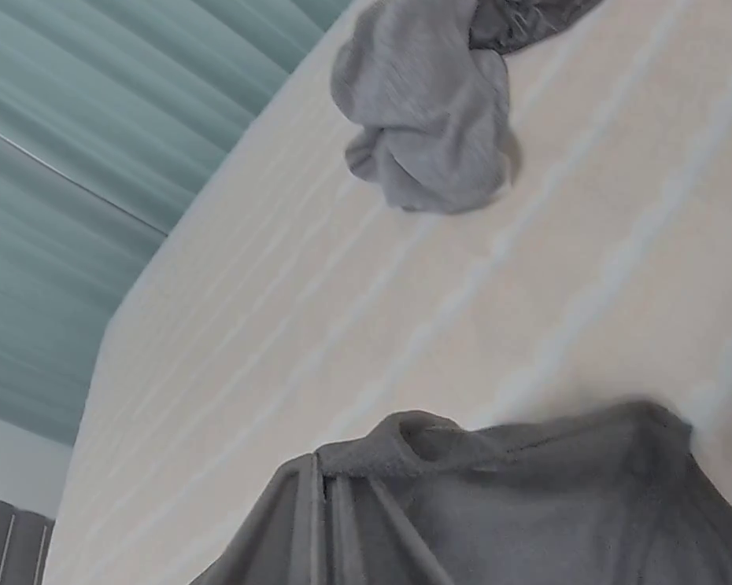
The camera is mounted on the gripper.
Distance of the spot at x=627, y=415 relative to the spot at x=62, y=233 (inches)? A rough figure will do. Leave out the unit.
71
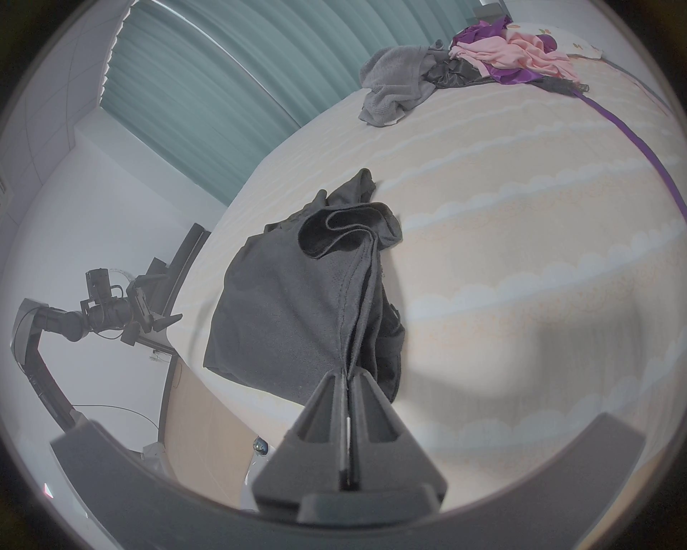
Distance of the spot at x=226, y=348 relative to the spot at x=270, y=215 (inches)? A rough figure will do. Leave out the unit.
11
